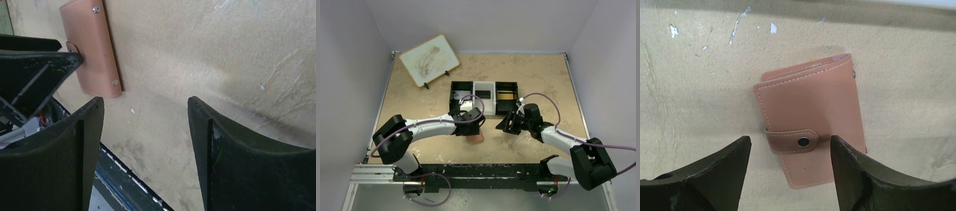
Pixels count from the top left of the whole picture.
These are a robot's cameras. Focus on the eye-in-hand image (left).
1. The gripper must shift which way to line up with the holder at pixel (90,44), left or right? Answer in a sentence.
Relative to my fingers, the holder at pixel (90,44) is on my left.
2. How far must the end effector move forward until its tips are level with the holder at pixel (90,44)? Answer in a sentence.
The along-axis distance from the fingertips to the holder at pixel (90,44) works out to 9.2 centimetres.
